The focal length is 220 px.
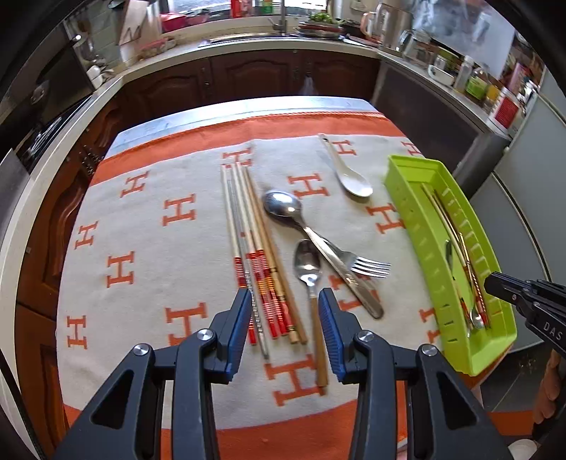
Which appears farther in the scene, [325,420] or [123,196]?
[123,196]

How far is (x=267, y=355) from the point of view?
17.8 cm

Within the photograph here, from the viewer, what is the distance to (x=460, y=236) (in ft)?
0.786

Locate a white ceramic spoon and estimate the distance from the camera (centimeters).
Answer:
(353, 180), 29.1 centimeters

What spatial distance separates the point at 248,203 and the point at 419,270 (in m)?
0.226

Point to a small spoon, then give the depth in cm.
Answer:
(307,261), 22.0 cm

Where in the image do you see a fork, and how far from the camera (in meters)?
(367, 265), 0.225 meters

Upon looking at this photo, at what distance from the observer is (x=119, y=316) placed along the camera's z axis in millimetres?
184

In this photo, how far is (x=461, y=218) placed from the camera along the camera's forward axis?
0.243 meters

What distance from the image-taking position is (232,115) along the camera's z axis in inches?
15.32

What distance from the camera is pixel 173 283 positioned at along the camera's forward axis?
8.25 inches

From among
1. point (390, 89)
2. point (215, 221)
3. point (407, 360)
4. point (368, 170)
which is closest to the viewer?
point (407, 360)

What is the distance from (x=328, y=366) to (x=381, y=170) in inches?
11.52

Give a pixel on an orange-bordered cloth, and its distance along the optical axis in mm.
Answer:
[149, 247], 229 mm

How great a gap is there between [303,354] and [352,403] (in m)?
0.072

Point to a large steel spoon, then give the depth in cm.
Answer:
(283,207), 25.1 cm

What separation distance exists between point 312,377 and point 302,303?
7.4 cm

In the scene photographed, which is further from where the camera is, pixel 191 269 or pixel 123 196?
pixel 123 196

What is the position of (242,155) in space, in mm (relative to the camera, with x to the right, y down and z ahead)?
(-61, -130, 313)

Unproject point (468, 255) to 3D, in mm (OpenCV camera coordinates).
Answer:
(272, 22, 230)

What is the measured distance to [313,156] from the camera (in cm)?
31.7

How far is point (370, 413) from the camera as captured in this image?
41mm
